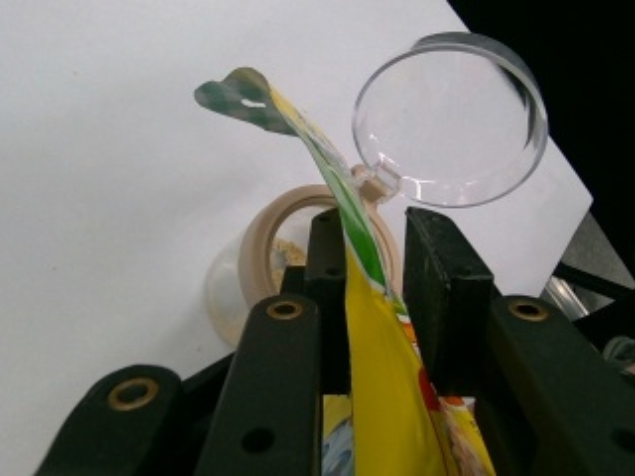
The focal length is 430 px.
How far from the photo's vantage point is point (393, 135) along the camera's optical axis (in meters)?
0.195

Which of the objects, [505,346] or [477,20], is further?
[477,20]

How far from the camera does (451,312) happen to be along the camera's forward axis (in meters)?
0.078

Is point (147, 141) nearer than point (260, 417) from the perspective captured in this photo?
No

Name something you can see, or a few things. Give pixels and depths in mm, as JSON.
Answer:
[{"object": "open jar", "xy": [262, 260], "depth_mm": 186}]

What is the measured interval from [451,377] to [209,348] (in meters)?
0.199

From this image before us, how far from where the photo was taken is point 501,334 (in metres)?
0.069

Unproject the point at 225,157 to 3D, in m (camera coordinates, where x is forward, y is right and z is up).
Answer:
(0.292, -0.061, 0.054)

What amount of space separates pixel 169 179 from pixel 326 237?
0.196 meters

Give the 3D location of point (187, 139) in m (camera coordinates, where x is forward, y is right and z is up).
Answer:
(0.284, -0.084, 0.064)

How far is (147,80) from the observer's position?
282 mm

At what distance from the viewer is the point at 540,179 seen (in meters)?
0.433

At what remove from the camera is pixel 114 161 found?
0.260 m

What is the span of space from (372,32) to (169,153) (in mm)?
222

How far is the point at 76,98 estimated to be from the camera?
0.260 meters

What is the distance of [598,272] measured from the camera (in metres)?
1.431

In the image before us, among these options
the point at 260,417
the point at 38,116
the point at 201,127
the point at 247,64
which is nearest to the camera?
the point at 260,417

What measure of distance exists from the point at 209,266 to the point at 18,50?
164mm
